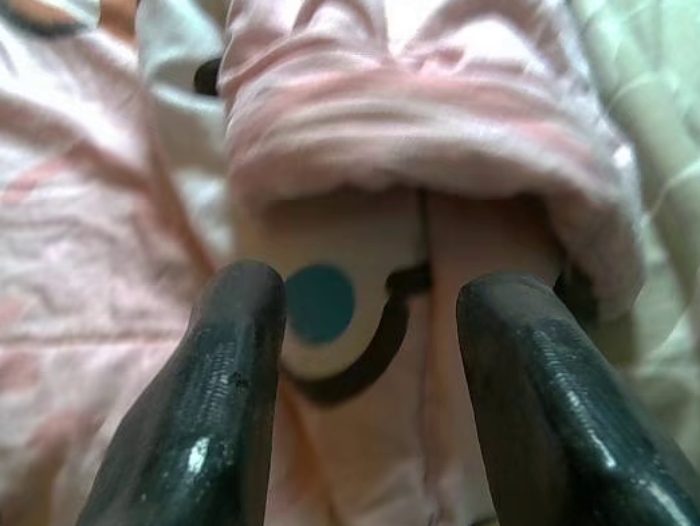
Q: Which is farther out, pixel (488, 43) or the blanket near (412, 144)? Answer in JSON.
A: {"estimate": "pixel (488, 43)"}
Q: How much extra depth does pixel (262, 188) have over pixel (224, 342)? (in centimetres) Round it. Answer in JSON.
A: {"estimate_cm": 10}
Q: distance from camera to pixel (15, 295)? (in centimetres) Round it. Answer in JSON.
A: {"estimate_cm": 21}
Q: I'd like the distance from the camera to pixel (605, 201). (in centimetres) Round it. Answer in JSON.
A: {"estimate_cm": 16}
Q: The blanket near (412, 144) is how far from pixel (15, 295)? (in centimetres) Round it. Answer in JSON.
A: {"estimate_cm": 17}
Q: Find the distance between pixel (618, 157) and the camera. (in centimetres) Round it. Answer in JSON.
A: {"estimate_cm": 21}
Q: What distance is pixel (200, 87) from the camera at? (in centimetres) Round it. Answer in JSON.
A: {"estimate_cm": 21}
